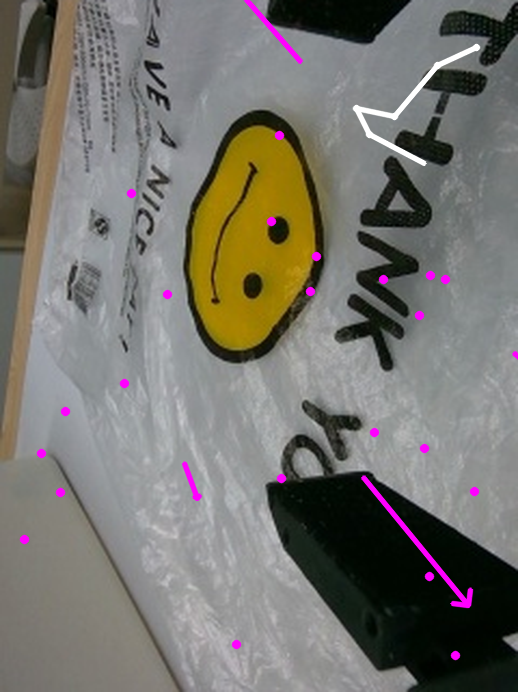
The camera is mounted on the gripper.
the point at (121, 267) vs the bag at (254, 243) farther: point at (121, 267)
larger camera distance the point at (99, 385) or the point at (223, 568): point at (99, 385)
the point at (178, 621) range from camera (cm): 31.4
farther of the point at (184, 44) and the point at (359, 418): point at (184, 44)
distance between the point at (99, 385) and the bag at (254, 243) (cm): 20.2
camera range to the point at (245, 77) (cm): 20.8
